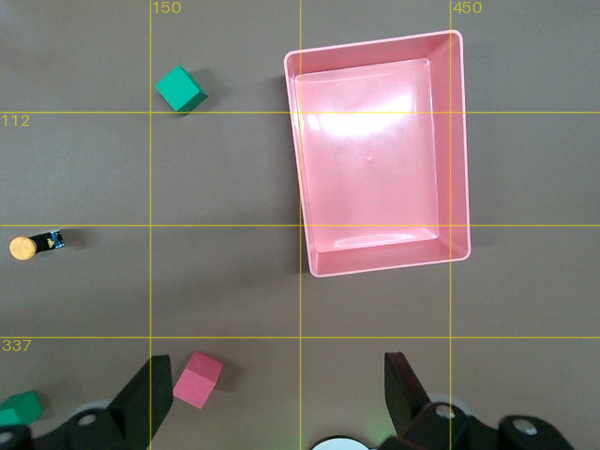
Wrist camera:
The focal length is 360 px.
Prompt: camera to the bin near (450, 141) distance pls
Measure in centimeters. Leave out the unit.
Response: 55.4

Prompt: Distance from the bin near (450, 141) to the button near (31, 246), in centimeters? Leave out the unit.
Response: 66.7

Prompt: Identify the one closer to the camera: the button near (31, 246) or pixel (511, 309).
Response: button near (31, 246)

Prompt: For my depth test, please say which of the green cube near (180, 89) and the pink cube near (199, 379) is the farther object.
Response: pink cube

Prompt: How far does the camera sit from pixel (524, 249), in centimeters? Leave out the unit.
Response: 63.9

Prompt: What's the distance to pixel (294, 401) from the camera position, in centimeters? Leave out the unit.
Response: 70.8

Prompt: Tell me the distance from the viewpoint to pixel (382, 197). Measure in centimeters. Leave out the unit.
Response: 62.3

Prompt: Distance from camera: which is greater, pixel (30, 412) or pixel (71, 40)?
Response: pixel (30, 412)

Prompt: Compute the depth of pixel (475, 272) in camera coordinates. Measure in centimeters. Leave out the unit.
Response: 64.9

